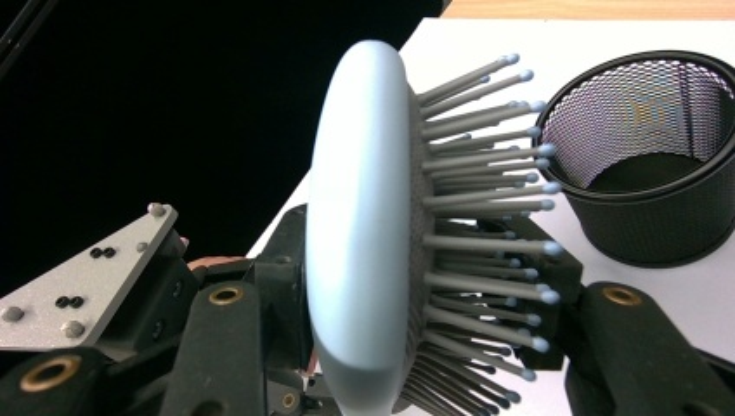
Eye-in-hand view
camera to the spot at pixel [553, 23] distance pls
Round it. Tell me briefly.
Approximately 15 in.
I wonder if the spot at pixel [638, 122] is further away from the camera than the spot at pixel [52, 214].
no
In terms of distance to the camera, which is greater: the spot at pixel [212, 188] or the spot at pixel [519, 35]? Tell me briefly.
The spot at pixel [212, 188] is further away.
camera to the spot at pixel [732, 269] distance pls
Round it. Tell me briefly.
Looks like 8 in.
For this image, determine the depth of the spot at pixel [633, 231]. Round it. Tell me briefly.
8 in or so.
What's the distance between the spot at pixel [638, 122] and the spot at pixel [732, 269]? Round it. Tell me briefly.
Roughly 4 in in a straight line.
